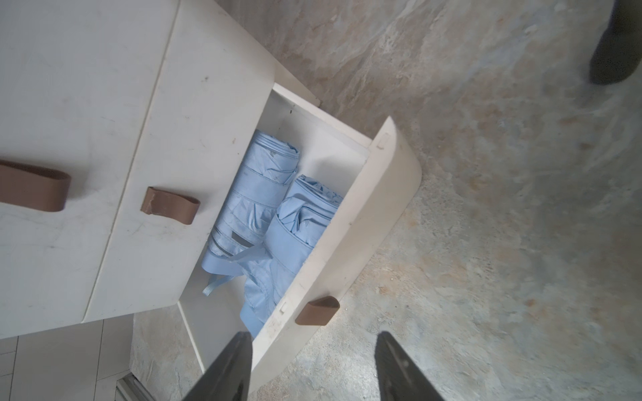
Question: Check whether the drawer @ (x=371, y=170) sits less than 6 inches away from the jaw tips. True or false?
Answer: True

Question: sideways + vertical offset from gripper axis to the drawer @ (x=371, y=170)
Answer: 3.4 centimeters to the right and 4.9 centimeters up

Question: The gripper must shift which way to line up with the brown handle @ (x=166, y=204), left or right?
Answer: Left

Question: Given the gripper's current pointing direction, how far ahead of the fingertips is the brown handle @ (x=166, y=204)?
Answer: 9.8 centimeters

